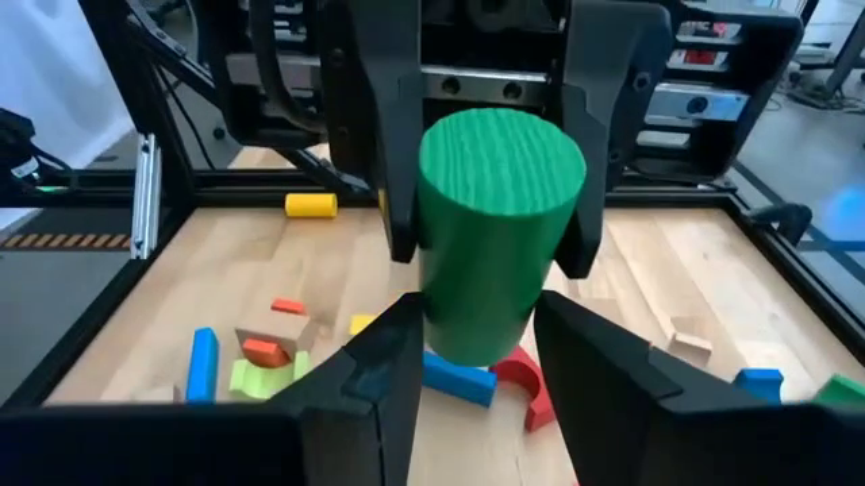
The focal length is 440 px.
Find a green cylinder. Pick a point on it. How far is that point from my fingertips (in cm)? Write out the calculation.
Where the fingertips would meet: pixel (473, 317), depth ≈ 10.9 cm
Green cylinder: pixel (503, 164), depth ≈ 7.7 cm
Ahead = object depth − fingertip depth = 7.7 − 10.9 = -3.2 cm
Right of the fingertips ≈ 0.2 cm
Down from the fingertips ≈ -3.2 cm
Distance = √(ahead² + right² + down²) = √((-3.2)² + 0.2² + (-3.2)²) = 4.5 cm
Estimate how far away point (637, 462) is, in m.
0.062
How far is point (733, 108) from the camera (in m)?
0.146
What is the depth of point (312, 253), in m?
0.523
